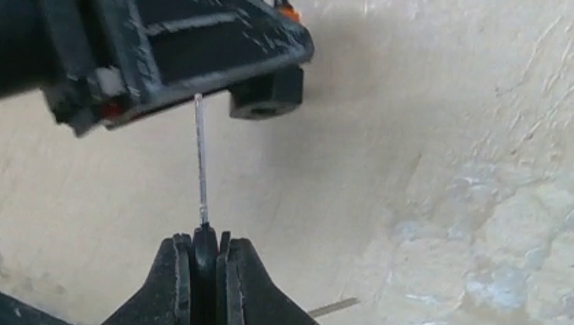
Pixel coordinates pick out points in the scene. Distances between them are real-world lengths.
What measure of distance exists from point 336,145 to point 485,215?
7.8 centimetres

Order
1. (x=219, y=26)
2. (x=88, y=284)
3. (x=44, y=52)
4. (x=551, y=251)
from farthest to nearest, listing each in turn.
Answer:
(x=88, y=284) > (x=551, y=251) > (x=219, y=26) > (x=44, y=52)

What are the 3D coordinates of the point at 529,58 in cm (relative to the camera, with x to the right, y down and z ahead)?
(10.3, -4.5, 26.6)

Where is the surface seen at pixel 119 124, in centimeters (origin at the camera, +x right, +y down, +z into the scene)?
(-7.0, -1.6, 24.2)

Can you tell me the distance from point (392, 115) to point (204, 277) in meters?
0.200

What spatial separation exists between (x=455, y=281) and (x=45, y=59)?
0.194m

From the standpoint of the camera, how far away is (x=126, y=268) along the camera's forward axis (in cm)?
36.4

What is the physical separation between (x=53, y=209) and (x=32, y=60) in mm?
226

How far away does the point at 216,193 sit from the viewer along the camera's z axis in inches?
13.30

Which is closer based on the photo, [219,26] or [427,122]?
[219,26]

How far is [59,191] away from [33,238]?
0.135ft

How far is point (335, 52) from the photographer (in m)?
0.312

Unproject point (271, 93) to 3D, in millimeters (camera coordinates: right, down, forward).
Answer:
(-7, -29, 247)

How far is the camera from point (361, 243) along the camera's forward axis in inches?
11.51

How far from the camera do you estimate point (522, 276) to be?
0.844ft

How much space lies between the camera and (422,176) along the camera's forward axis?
0.282 meters

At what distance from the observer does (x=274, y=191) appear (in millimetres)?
319

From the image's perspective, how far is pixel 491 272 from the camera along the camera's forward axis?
0.864ft

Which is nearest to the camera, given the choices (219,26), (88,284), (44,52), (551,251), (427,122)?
(44,52)

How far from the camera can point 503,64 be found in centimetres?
27.1

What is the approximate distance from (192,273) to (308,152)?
0.206 metres

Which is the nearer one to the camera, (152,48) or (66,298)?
(152,48)

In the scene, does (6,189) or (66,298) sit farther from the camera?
(6,189)
